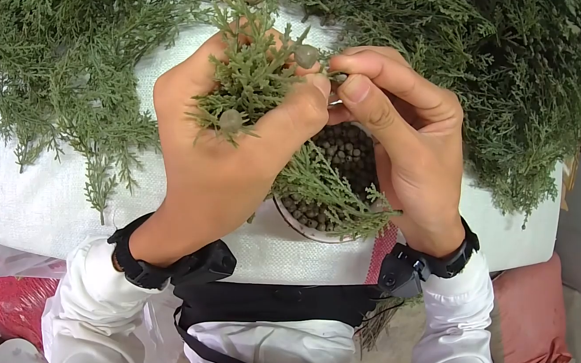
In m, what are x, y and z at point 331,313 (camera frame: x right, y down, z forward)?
(0.087, 0.251, 0.476)

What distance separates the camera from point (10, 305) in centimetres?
50.8

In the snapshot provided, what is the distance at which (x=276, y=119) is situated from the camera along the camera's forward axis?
10.7 cm

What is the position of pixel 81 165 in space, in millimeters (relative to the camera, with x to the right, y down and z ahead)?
(-228, -22, 234)

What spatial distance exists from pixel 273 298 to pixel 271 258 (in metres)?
0.229

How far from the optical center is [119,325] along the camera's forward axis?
0.233 metres

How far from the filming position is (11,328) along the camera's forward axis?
0.495 m

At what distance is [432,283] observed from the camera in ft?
0.832

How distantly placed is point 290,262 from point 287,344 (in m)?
0.215

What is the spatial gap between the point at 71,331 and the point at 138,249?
0.159m

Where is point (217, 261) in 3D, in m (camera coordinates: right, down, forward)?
(-0.057, 0.064, 0.203)

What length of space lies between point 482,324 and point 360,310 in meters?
0.291

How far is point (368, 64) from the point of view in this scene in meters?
0.120

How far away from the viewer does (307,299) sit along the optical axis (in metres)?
0.473

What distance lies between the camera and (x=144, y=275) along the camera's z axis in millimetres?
167

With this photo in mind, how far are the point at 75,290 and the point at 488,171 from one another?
0.486m

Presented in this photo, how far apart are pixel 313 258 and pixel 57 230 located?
0.992ft

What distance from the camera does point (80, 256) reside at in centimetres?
18.4
